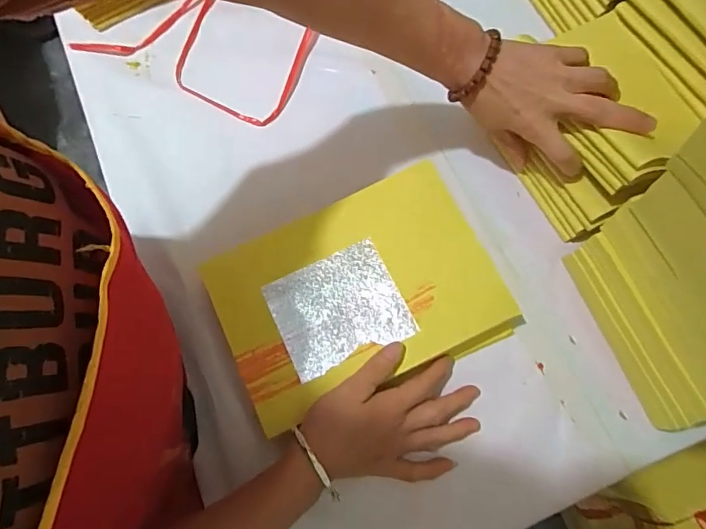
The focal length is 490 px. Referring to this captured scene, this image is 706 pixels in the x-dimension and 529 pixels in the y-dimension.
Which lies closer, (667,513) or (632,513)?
(667,513)

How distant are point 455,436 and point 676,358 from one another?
176 mm

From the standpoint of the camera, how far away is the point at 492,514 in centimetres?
38.3

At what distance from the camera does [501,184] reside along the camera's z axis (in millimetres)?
481

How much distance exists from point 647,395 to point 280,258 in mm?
324

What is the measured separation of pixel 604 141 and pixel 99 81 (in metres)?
0.517

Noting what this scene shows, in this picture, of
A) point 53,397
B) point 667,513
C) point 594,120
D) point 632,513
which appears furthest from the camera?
point 632,513

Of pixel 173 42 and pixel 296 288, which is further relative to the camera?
pixel 173 42

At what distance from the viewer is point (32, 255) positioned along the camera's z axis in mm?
204

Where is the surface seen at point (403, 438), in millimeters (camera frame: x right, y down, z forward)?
(40, 137, 385)

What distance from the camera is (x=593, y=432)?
0.399 metres

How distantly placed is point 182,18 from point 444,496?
568 millimetres

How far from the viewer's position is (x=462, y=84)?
1.279ft

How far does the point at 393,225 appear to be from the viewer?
1.419ft

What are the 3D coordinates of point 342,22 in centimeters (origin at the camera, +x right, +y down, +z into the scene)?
(-0.7, -16.4, 33.0)

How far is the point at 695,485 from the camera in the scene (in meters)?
0.780

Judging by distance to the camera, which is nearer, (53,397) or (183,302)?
(53,397)

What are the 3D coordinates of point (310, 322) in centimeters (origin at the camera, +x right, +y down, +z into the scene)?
(-3.5, 4.9, 40.7)

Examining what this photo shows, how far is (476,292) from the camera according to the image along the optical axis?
0.410m

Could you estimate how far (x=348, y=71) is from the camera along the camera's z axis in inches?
21.16

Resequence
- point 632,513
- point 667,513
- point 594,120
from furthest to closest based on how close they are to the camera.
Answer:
point 632,513
point 667,513
point 594,120

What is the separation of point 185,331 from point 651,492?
2.580 feet

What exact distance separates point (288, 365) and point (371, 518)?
0.457 feet
